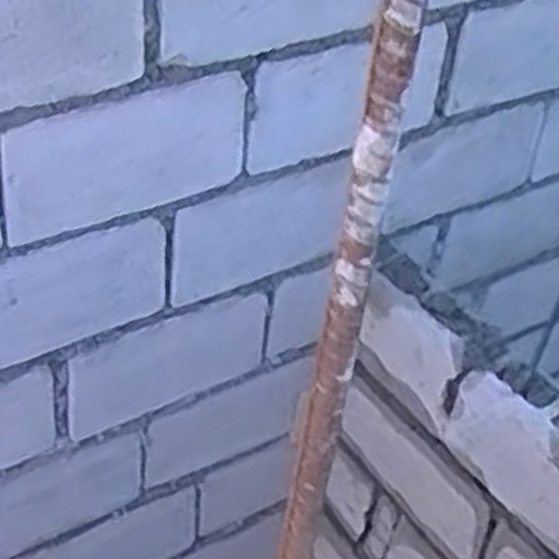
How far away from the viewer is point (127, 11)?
3.992ft

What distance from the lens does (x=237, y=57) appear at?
138.4 cm

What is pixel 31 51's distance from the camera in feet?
3.826

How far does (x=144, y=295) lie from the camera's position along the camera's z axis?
5.090 feet

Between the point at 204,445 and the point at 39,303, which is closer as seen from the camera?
the point at 39,303

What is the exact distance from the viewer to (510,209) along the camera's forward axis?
206.4cm

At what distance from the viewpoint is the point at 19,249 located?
1332 millimetres

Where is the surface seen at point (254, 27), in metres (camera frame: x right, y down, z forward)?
(-0.037, -0.369, 1.371)

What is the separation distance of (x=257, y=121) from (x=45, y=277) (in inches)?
15.96

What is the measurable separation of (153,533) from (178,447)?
235 mm

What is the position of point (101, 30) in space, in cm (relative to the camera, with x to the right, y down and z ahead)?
(-23.3, -32.8, 121.1)

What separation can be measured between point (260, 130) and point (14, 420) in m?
0.619

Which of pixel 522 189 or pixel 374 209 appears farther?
pixel 522 189

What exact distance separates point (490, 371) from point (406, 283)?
248mm

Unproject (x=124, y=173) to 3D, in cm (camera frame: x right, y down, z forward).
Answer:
(-22.8, -15.5, 137.3)

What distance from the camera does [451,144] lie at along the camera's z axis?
5.991ft

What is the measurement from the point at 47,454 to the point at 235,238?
0.494m

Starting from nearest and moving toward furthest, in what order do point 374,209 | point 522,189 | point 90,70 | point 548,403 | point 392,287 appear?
point 374,209, point 90,70, point 548,403, point 392,287, point 522,189

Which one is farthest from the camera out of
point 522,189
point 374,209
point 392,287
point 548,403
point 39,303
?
point 522,189

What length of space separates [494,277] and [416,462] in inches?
20.38

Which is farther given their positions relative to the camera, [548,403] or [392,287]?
[392,287]

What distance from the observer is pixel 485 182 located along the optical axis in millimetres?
1959

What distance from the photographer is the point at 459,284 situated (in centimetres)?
211.1
